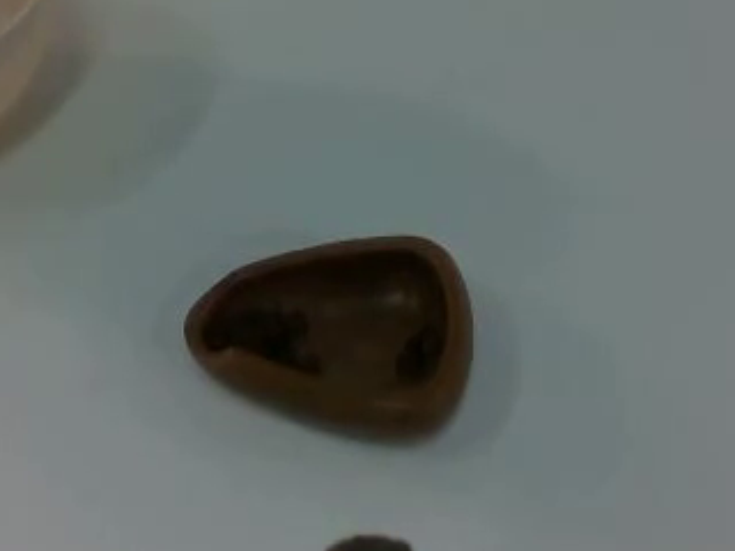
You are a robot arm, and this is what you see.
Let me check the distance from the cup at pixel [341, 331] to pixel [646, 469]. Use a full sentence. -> The straight-line distance between the cup at pixel [341, 331] and pixel [646, 469] is 4.3 inches.
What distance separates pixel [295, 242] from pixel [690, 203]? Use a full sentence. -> Pixel [295, 242] and pixel [690, 203] are 5.8 inches apart.
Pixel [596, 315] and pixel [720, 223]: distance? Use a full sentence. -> Measured point to point, pixel [596, 315] and pixel [720, 223] are 2.6 inches apart.
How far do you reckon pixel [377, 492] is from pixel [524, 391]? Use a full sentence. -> A straight line from pixel [377, 492] to pixel [524, 391] would be 2.5 inches long.
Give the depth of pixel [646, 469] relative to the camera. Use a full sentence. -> The range from the camera to pixel [646, 469] is 17.8 inches.
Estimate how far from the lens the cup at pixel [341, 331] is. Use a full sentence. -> Looking through the camera, the cup at pixel [341, 331] is about 18.7 inches away.
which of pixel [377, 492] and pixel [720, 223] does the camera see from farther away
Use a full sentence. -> Comparing how far pixel [377, 492] and pixel [720, 223] are from the camera, the farther is pixel [720, 223].
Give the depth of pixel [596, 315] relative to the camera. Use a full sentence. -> The camera depth at pixel [596, 315] is 19.3 inches.
